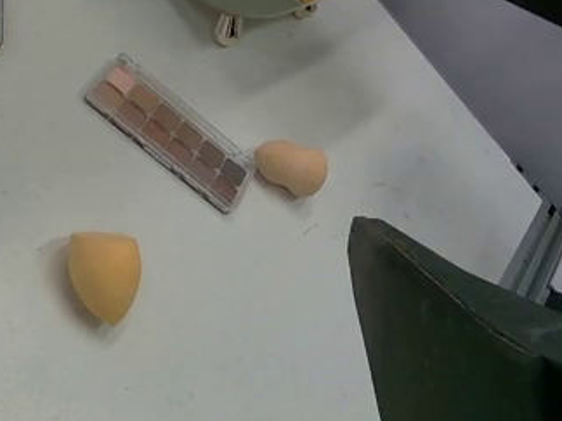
**I want to know how far the spot at pixel 165,319 is from the camera. Measure in centimetres.**
I'd estimate 41.0 cm.

**Compare the depth of the spot at pixel 410,64 and the spot at pixel 4,21. Which is farther?**
My answer is the spot at pixel 410,64.

**How far does the spot at pixel 330,19 lie from the point of view of this shot? Measure in centimetres.**
I'd say 69.5 cm.

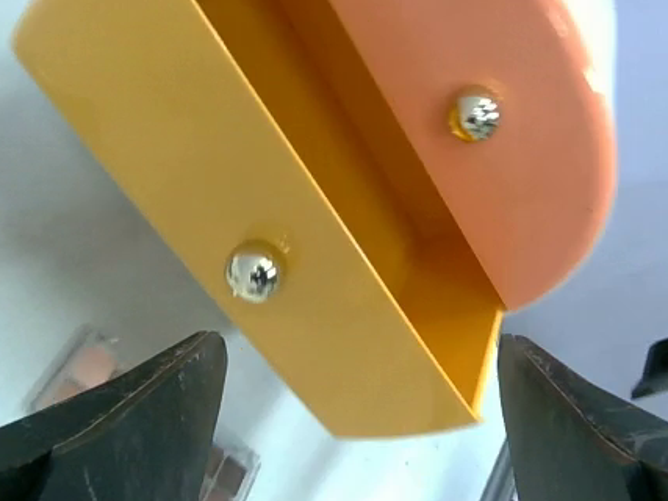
**I want to know how far the spot at pixel 194,412 is from the camera. Measure in centimetres.**
I'd estimate 13.1 cm.

**Compare the depth of the spot at pixel 252,105 and the spot at pixel 426,74. Which is farther?**
My answer is the spot at pixel 426,74.

**How far does the spot at pixel 498,107 lie from the point of view of this shot? Measure in centimetres.**
I'd say 24.7 cm.

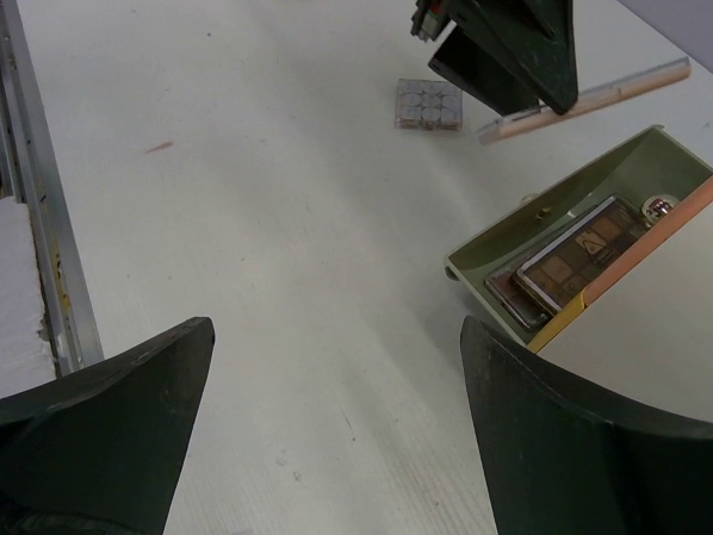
**I want to know how far the spot at pixel 174,299 is from the camera. Measure in centimetres.**
I'd estimate 40.1 cm.

**Compare the depth of the spot at pixel 416,501 and the spot at pixel 210,93. Which is farther?**
My answer is the spot at pixel 210,93.

**How far does the spot at pixel 45,285 lie from the point of view of this shot? Measure in centimetres.**
I'd say 41.8 cm.

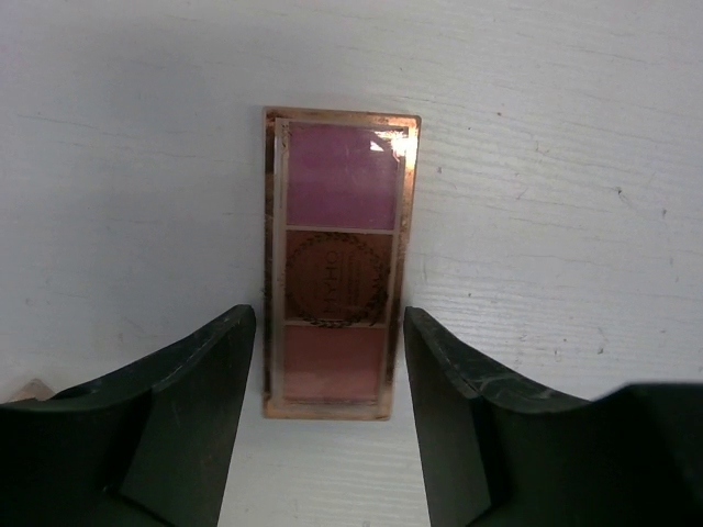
**I want to know how far the spot at pixel 310,500 is from the camera. Measure in centimetres.**
I'd estimate 17.6 cm.

**Compare the depth of the spot at pixel 275,495 and the spot at pixel 146,168. Which is farther?**
My answer is the spot at pixel 275,495.

**How far does the spot at pixel 300,223 lie from the point of view of this shot? Measure in centimetres.**
I'd say 13.7 cm.

